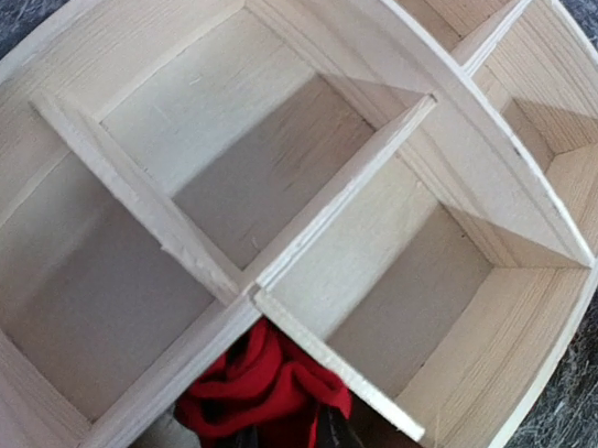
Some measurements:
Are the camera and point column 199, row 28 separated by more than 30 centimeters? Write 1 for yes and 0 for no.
0
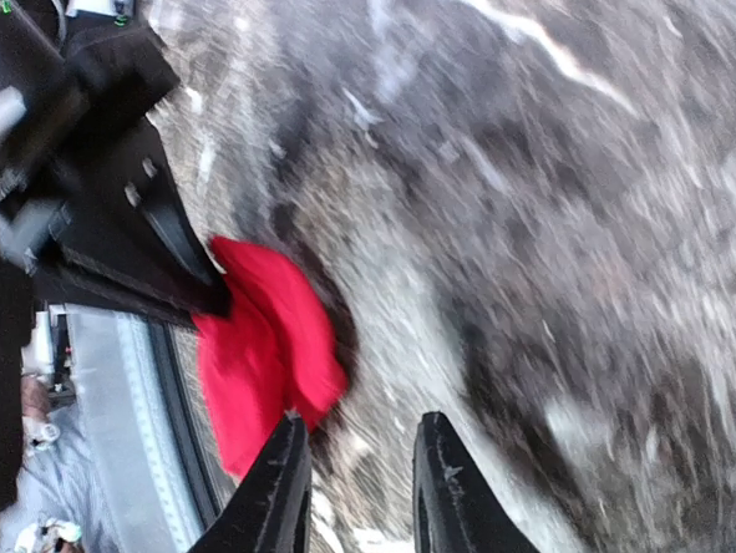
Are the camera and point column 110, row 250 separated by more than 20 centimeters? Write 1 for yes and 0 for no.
0
